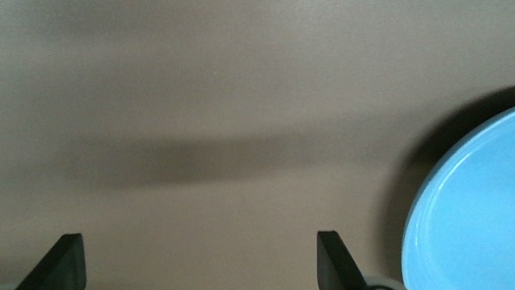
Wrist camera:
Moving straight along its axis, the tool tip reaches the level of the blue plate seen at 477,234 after 8.8 centimeters.
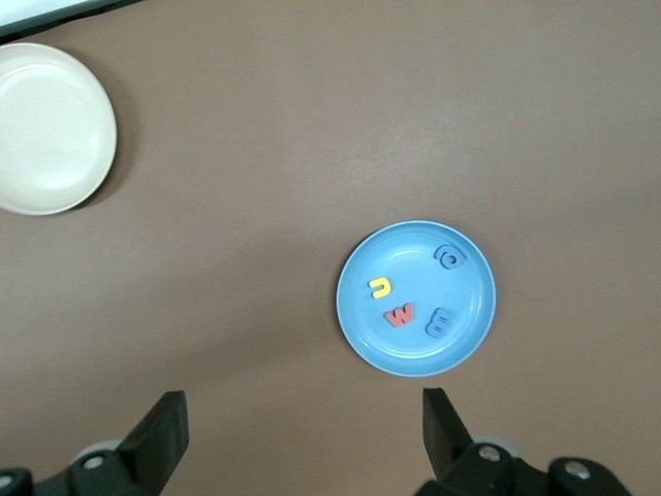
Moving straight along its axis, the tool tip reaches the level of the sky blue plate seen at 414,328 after 34.9 centimeters.
